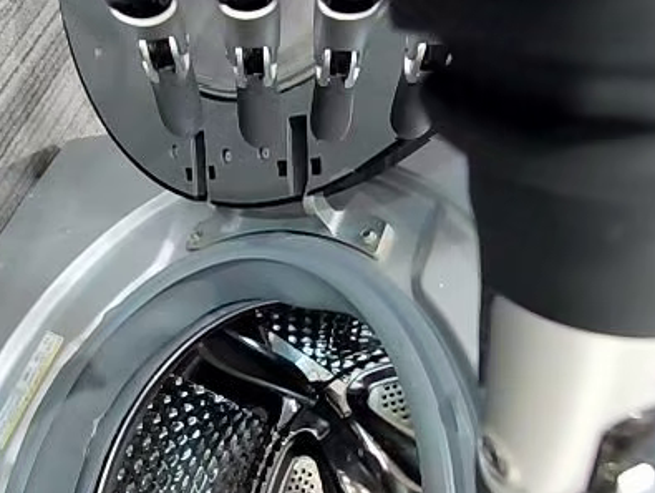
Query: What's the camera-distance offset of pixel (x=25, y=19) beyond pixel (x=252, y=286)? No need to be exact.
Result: 233 mm
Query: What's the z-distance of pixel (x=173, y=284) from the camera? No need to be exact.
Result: 405 mm
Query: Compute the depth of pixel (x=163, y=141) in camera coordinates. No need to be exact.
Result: 391 mm
